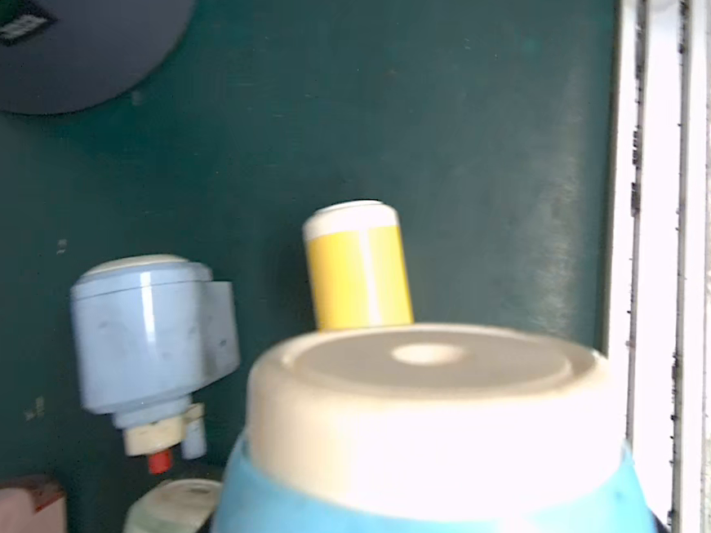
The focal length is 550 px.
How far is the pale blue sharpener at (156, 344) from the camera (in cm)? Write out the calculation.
Real span ~ 8.5 cm
Edge pixels: (147, 255), (167, 448)
Apparent span = sqrt((167 - 147)**2 + (448 - 255)**2) = 194 px
Distance = focal length * real span / apparent span = 550 * 8.5 / 194 = 24.1 cm
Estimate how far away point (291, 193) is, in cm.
34.6
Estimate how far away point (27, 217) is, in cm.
33.7
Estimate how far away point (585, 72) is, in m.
0.369
